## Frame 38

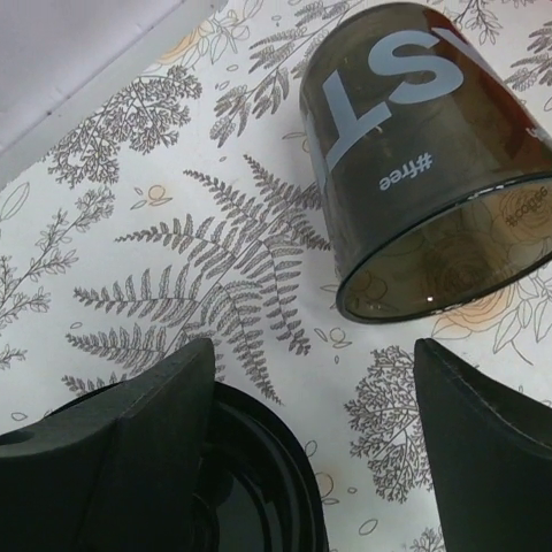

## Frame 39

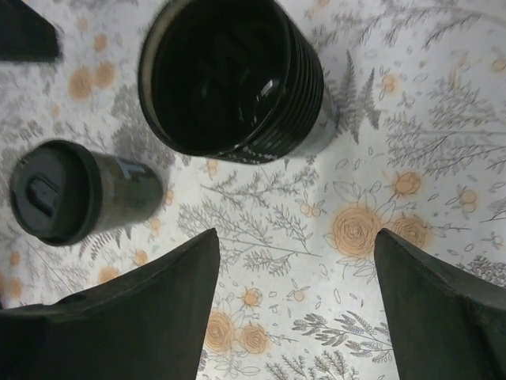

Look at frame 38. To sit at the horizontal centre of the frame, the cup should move left.
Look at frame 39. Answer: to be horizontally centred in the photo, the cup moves right.
